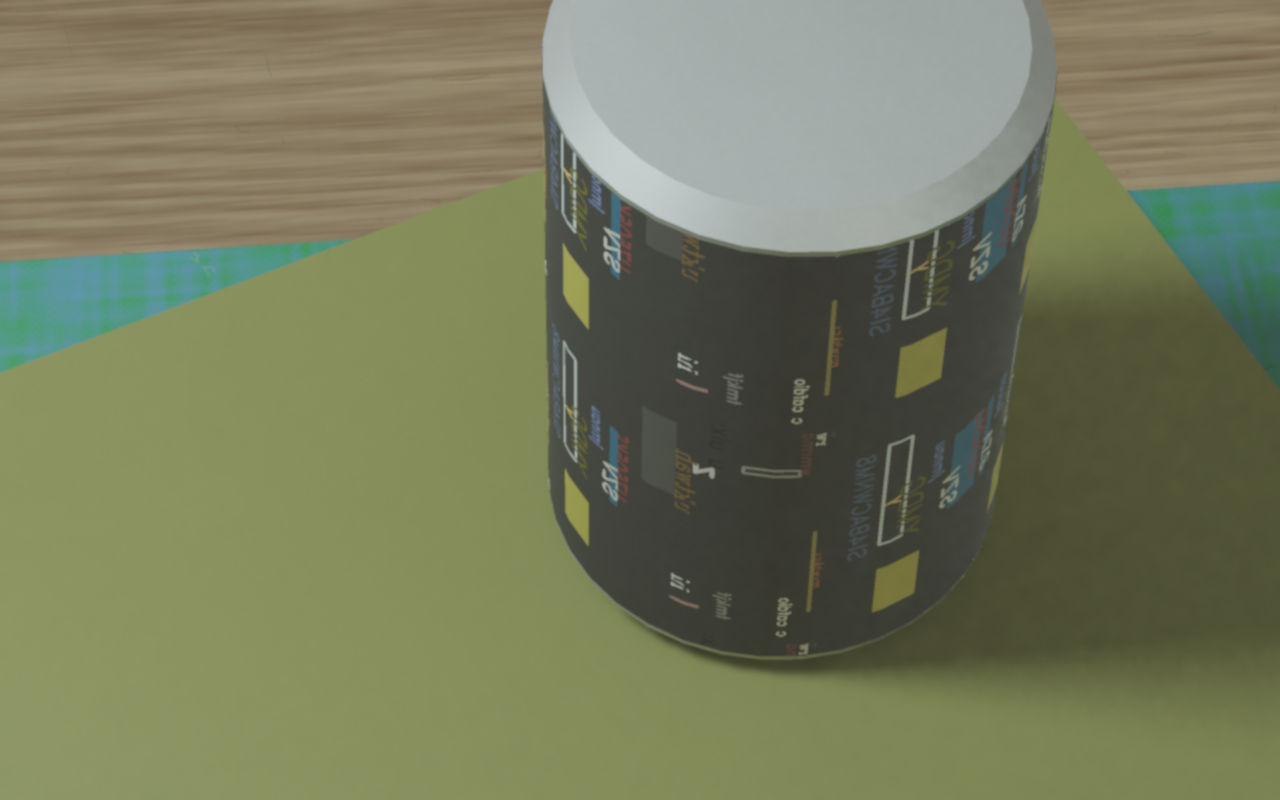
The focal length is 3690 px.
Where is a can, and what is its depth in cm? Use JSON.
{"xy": [785, 302], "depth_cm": 51.6}
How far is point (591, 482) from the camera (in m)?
0.575
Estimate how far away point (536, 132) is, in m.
1.647
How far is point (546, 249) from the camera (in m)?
0.557
